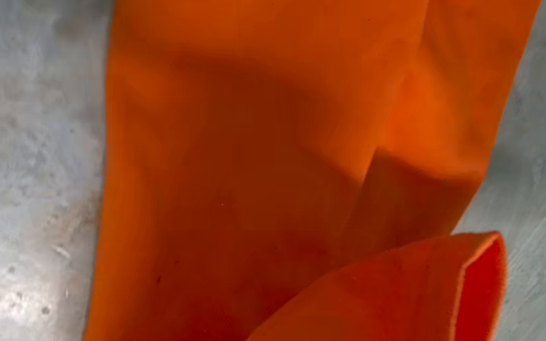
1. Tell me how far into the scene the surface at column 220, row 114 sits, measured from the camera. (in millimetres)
171 mm
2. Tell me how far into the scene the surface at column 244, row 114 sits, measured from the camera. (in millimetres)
174 mm
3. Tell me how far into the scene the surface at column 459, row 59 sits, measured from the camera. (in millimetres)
222 mm
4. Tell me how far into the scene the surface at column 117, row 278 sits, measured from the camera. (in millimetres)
168 mm
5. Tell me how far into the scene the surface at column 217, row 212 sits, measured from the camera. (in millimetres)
178 mm
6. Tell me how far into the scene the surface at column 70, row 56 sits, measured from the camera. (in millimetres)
148 mm
